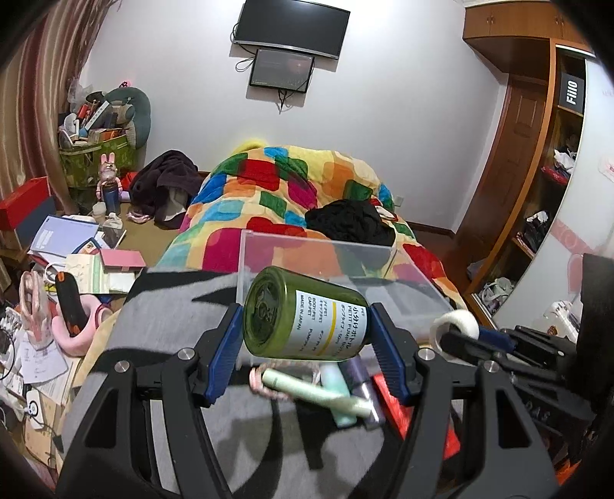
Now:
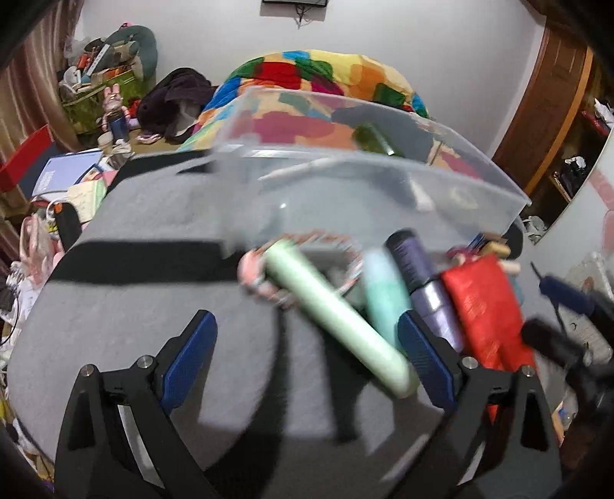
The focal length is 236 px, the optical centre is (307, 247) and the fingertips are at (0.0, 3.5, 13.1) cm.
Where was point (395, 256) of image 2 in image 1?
[342, 368]
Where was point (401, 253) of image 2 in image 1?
[346, 367]
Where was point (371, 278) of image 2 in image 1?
[326, 382]
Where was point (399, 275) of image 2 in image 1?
[343, 381]
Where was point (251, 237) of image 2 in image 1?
[253, 359]
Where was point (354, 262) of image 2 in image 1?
[316, 373]
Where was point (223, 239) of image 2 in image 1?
[236, 360]
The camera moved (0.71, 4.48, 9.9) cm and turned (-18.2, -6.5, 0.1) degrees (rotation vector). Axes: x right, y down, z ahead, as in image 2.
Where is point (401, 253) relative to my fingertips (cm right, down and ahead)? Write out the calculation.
Match in image 1: (346, 367)
Lens distortion: large, but it mostly cancels out here
Without the rotation = (346, 367) rotated by (18.2, 6.5, -0.1) degrees = (369, 285)
Disparity in x = 369 − 401 = -32 px
Pixels from centre = 369 − 307 = 62 px
Depth = (focal length × move right − pixels from centre × move ahead) / disparity = (236 × 0.71 − 62 × 9.9) / (-32) = (167.56 − 613.8) / (-32) = -446.24 / (-32) = 13.9 cm
Right of the camera ≈ 5.9 cm
Down from the camera ≈ 0.4 cm
Offset = (right, down, depth) − fingertips = (5.9, 0.4, 13.9) − (0.0, 3.5, 13.1) = (5.9, -3.1, 0.8) cm
Between the fingers? no
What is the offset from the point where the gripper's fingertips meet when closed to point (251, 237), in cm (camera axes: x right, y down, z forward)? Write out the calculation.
Match in image 1: (253, 359)
Lens distortion: too large to triangulate
Estimated depth ≈ 14.1 cm
Right of the camera = (x − centre x) × depth / focal length = (251 − 307) × 14.1 / 236 = -3.3 cm
Down from the camera = (y − centre y) × depth / focal length = (237 − 247) × 14.1 / 236 = -0.6 cm
Offset = (right, down, depth) − fingertips = (-3.3, -0.6, 14.1) − (0.0, 3.5, 13.1) = (-3.3, -4.1, 1.0) cm
Between the fingers? no
